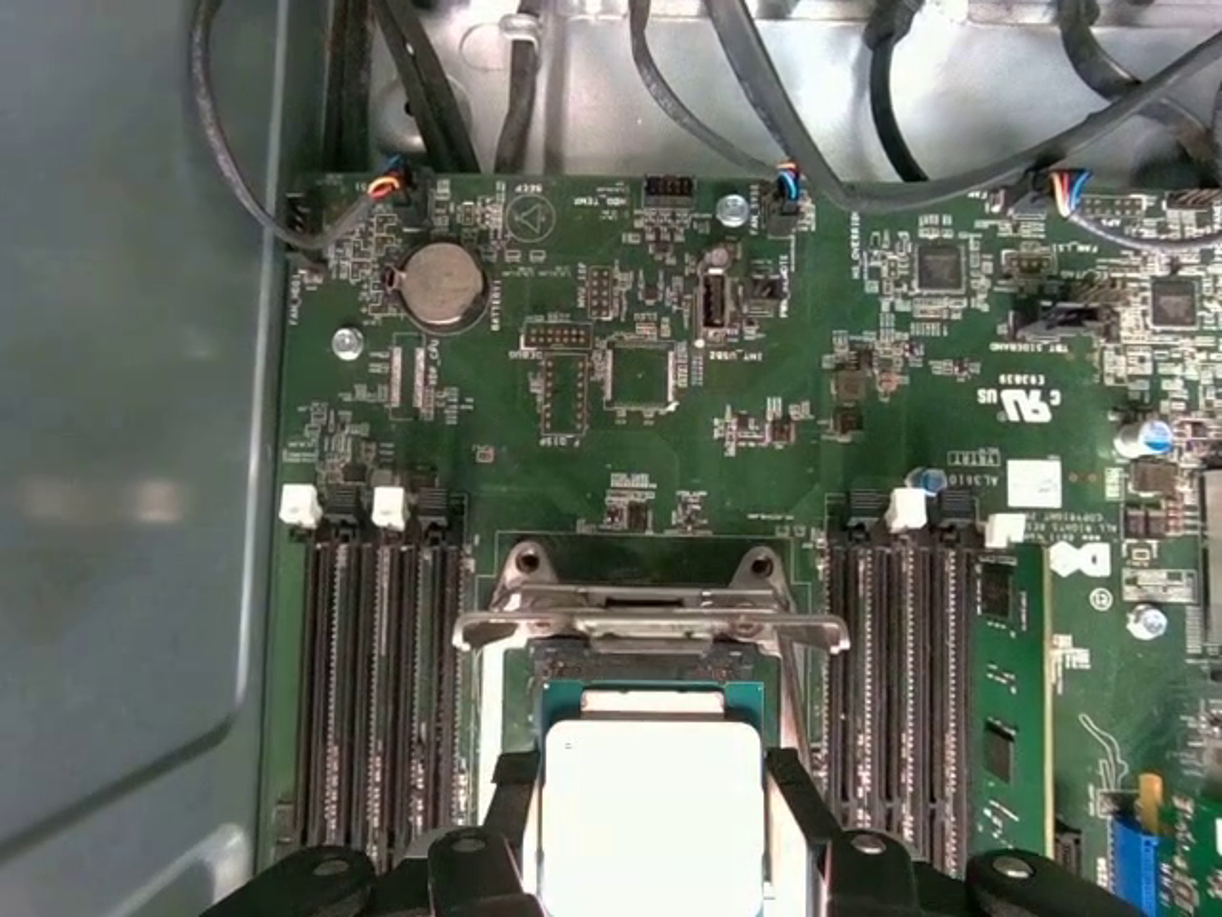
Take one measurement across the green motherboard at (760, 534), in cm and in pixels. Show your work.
Real size: about 21.8 cm
Endpoints: (281, 508), (1210, 560)
Size in the image = sqrt((1210 - 281)^2 + (560 - 508)^2) = 930 px
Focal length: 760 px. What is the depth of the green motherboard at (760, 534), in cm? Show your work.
Depth = focal length * real size / size in the image = 760 * 21.8 / 930 = 17.8 cm
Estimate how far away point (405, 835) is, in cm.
17.7
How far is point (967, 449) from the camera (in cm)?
18.4
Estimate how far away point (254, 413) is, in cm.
17.8
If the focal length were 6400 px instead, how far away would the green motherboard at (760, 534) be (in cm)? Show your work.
Depth = focal length * real size / size in the image = 6400 * 21.8 / 930 = 150.0 cm
